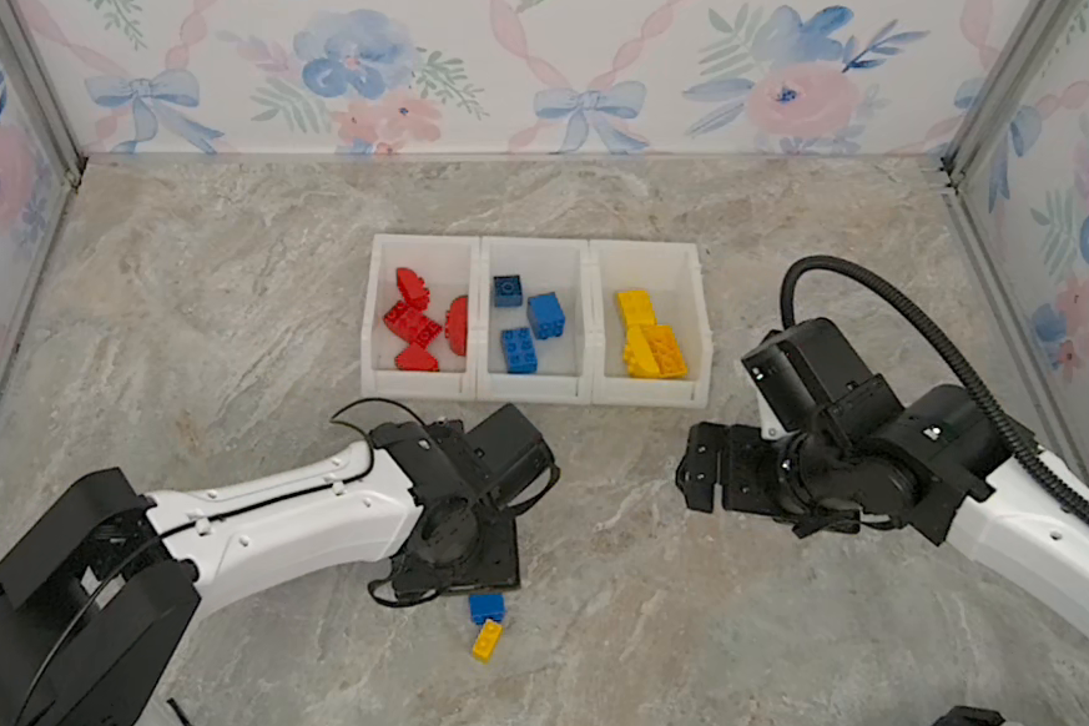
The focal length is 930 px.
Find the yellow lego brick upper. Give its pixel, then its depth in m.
(639, 311), 1.060 m
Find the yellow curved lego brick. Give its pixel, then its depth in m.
(671, 364), 1.011 m
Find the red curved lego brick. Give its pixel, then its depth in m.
(414, 298), 1.069 m
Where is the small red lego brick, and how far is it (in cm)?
(418, 358), 103.2 cm
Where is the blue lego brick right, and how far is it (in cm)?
(546, 311), 105.2 cm
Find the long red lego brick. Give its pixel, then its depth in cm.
(409, 317), 105.1 cm
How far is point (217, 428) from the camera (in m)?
0.98
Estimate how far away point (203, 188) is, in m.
1.21
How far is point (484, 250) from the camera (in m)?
1.04
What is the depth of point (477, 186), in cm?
120.9
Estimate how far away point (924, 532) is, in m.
0.55
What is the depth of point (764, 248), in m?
1.15
